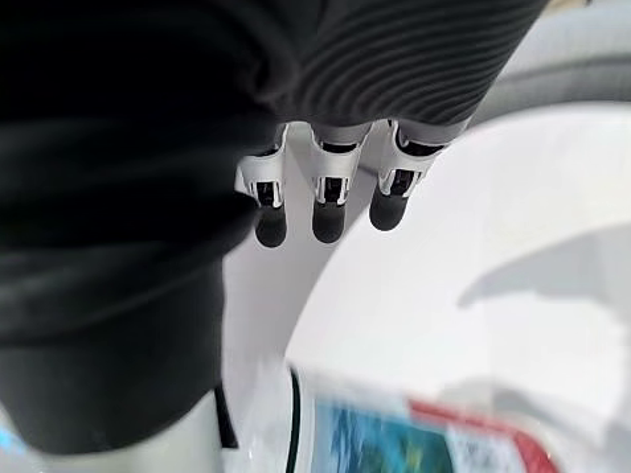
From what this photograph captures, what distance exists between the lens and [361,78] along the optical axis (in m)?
0.069

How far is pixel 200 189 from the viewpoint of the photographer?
2.05 inches

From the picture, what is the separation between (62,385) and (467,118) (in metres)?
0.093

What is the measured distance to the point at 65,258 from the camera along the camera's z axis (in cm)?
4.4

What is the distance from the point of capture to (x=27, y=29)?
0.118ft

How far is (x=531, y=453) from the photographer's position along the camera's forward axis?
5.64 inches

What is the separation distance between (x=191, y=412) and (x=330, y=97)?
0.058 m

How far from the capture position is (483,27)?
62 mm

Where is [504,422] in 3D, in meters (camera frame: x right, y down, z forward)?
(0.079, 0.078, 0.165)

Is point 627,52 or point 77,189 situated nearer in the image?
point 77,189

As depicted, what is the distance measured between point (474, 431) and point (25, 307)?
15.3 cm

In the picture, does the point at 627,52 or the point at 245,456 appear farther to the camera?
the point at 627,52

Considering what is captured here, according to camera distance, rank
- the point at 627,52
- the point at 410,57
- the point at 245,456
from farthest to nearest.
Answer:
the point at 627,52 → the point at 245,456 → the point at 410,57

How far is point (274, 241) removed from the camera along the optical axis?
160mm

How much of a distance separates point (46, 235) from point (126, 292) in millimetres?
10

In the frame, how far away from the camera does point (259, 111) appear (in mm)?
58

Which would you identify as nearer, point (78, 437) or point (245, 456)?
point (78, 437)

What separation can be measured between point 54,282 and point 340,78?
0.171 feet

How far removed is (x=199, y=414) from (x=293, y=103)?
0.181 feet

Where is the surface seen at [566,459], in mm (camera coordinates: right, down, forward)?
(94, 83, 147)

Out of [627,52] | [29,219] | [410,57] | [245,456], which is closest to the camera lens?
[29,219]

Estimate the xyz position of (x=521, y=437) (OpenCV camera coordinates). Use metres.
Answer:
(0.079, 0.077, 0.151)

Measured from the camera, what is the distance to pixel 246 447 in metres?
0.112
